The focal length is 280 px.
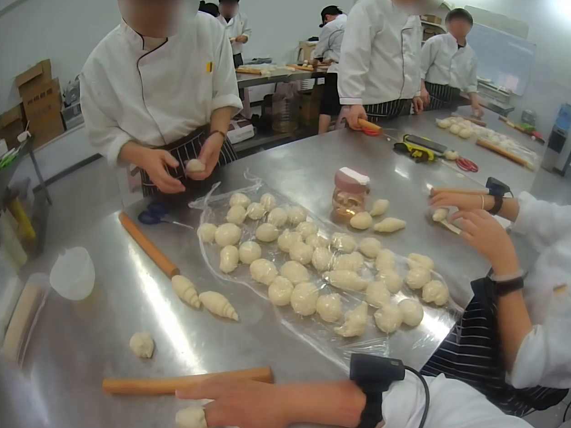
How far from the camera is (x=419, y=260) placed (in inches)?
20.67

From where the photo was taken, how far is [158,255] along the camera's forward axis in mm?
560

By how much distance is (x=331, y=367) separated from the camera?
0.39 metres

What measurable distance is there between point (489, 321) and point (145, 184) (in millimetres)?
1034

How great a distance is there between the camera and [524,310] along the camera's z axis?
334 mm

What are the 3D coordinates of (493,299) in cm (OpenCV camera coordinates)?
(37.6, 15.6, 38.8)

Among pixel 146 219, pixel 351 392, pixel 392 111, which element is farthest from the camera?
pixel 392 111

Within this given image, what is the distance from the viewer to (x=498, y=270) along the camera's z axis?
39.3 centimetres

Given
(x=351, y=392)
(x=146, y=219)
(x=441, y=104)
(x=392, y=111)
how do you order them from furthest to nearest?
(x=441, y=104) > (x=392, y=111) > (x=146, y=219) > (x=351, y=392)

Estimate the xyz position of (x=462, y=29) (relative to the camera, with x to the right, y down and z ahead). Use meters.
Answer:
(1.090, -1.277, 1.267)

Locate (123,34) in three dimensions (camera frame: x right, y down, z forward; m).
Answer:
(-0.438, -0.456, 0.511)

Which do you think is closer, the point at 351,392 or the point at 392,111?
the point at 351,392

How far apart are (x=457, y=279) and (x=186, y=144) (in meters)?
0.78

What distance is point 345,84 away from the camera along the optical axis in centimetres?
108.8

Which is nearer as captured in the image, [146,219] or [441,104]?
[146,219]

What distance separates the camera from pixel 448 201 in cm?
64.0

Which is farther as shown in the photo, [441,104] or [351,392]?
[441,104]

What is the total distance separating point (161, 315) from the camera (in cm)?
45.2

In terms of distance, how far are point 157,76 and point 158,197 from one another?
34.2 centimetres

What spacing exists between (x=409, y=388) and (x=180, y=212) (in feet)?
2.12

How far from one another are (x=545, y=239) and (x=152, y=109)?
1.10 meters

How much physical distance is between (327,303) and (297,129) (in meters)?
2.33

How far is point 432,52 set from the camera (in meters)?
1.49
